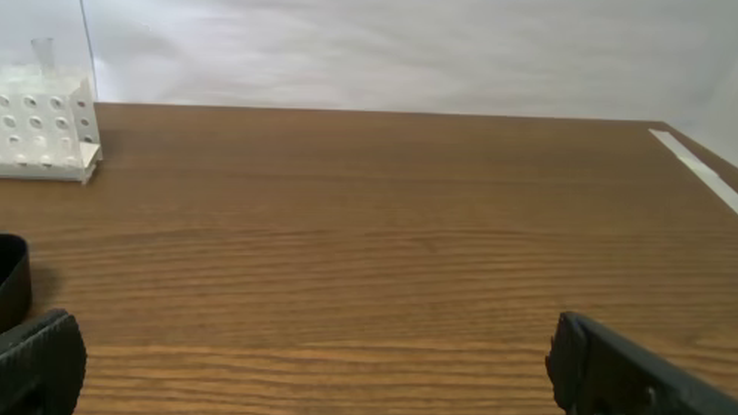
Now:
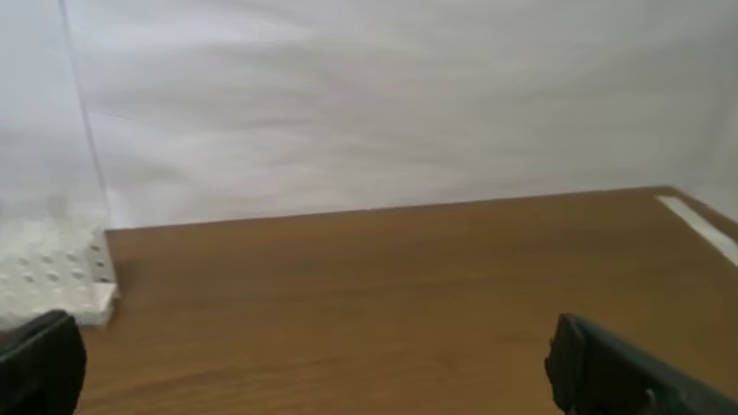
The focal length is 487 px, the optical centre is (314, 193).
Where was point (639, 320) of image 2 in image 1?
[617, 229]
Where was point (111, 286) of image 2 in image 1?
[95, 147]
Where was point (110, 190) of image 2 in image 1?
[97, 60]
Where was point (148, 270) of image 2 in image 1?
[134, 140]
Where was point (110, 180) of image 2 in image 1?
[99, 46]
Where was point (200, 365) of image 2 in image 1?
[182, 223]
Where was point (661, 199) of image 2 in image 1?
[653, 132]
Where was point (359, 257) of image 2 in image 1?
[349, 149]
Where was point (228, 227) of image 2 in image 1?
[219, 111]
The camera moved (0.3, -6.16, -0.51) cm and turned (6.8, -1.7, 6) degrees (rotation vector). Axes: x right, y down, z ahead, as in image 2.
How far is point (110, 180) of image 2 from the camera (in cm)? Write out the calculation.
Same point in image 1: (99, 46)
Lens distortion: small
Corrected for the turn = (99, 46) rotated by (-6.8, 1.7, -6) degrees = (111, 130)
Disparity in y = 130 - 180 = -50 px
Pixels from centre = 130 - 193 = -63 px
Depth = (focal length * move down - pixels from centre * move ahead) / disparity = (487 * (-6.16) - (-63) * (-0.51)) / (-50) = (-2999.92 - 32.13) / (-50) = -3032.05 / (-50) = 60.6 cm
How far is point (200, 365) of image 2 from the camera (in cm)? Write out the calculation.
Same point in image 1: (182, 223)
Lens distortion: small
Corrected for the turn = (182, 223) rotated by (-6.8, 1.7, -6) degrees = (202, 294)
Disparity in y = 294 - 365 = -71 px
Pixels from centre = 294 - 193 = 101 px
Depth = (focal length * move down - pixels from centre * move ahead) / disparity = (487 * (-6.16) - 101 * (-0.51)) / (-71) = (-2999.92 - (-51.51)) / (-71) = -2948.41 / (-71) = 41.5 cm
